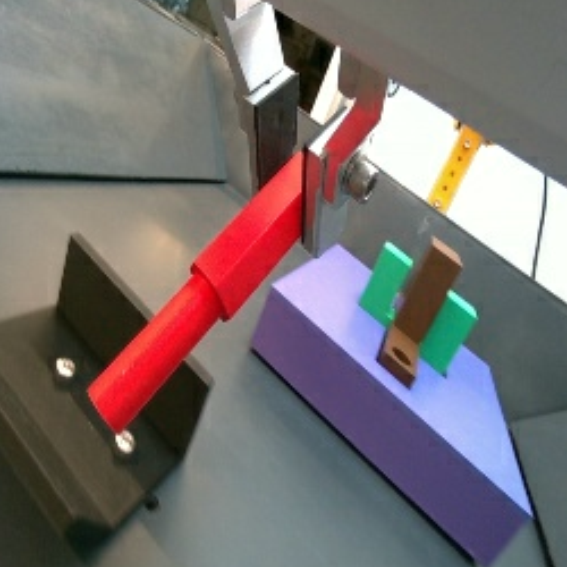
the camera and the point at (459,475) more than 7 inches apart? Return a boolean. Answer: true
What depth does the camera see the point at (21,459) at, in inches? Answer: 5.2
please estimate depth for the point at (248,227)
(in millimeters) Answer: 129
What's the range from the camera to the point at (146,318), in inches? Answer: 8.0
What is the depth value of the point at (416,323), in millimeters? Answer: 346
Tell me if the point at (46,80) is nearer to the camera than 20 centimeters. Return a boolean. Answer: false
